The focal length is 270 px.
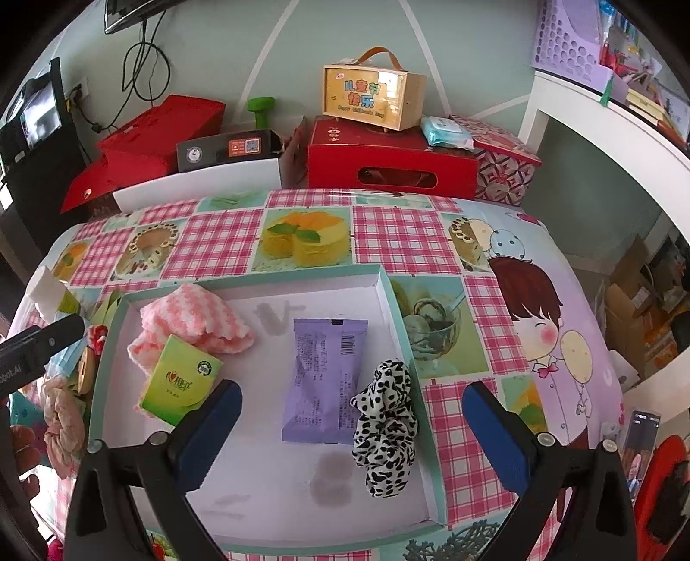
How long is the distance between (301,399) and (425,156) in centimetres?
44.8

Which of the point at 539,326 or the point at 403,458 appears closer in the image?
the point at 403,458

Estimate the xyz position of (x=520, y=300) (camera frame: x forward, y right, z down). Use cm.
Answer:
(26.3, 19.8, -0.4)

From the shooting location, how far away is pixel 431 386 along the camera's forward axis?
0.210 m

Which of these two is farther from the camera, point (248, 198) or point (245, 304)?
point (248, 198)

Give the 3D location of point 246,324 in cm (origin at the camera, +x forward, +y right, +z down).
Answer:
(21.4, -8.8, 1.7)

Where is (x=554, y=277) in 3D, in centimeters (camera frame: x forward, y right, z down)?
(28.2, 27.9, -3.6)

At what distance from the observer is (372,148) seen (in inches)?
16.05

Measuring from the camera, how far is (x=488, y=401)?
3.33 inches

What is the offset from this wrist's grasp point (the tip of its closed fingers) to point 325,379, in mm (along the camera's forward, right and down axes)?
(63, -19, 19)

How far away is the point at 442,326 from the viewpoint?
0.805ft

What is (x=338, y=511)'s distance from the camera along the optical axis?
147 mm

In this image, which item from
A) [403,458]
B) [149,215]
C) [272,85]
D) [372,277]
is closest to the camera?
[403,458]

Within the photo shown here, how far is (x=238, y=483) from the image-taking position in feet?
0.502

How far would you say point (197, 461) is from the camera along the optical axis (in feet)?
0.207

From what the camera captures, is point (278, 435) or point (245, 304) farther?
point (245, 304)

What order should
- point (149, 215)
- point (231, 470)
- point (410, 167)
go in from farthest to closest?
point (410, 167) → point (149, 215) → point (231, 470)

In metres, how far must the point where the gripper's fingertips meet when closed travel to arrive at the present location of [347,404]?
0.061

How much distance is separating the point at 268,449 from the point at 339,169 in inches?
16.96

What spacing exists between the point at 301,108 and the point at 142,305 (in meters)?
0.597

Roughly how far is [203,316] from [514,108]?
84.5 centimetres

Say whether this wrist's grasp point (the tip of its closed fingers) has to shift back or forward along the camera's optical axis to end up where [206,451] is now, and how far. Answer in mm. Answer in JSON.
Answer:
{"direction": "back", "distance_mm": 59}

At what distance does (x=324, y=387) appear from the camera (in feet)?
0.618

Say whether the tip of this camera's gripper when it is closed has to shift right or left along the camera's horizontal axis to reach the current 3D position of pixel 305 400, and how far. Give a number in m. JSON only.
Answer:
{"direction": "left", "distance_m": 0.034}

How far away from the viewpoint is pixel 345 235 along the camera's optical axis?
0.313m

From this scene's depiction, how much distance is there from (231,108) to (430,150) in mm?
525

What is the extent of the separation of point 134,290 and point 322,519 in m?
0.328
